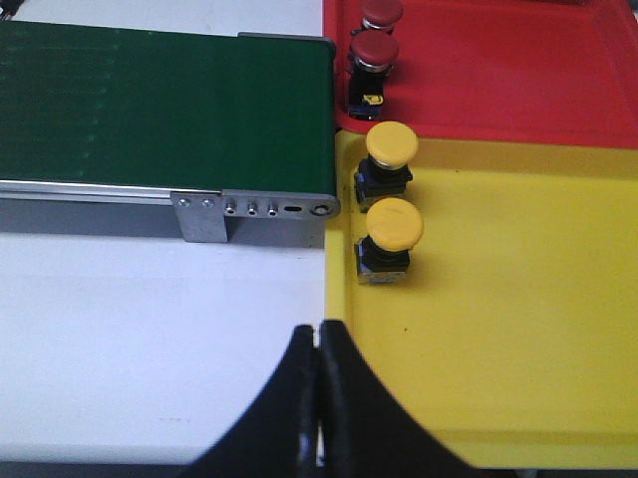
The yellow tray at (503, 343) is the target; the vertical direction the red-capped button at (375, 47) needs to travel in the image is down.
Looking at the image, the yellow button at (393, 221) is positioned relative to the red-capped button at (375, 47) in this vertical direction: down.
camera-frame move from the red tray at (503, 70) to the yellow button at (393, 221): 14.0 cm to the left, 15.5 cm down and 18.5 cm back
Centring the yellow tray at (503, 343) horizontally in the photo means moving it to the left.
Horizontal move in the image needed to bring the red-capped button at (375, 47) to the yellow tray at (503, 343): right.
